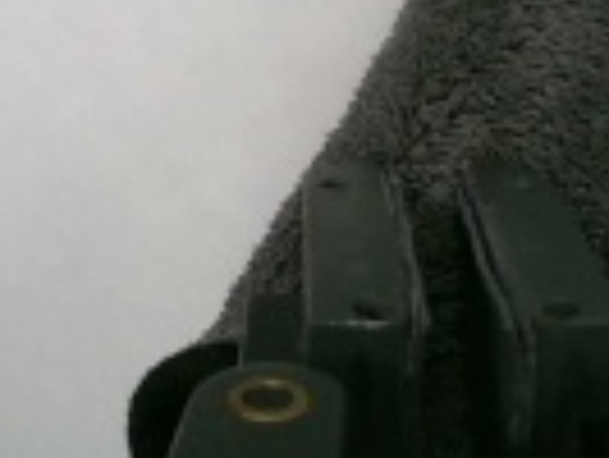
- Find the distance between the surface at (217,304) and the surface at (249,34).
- 5 cm
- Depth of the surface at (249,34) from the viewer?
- 17 cm
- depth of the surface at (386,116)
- 14 cm
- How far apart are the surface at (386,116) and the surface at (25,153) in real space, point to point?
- 6 cm
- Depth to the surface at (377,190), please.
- 11 cm
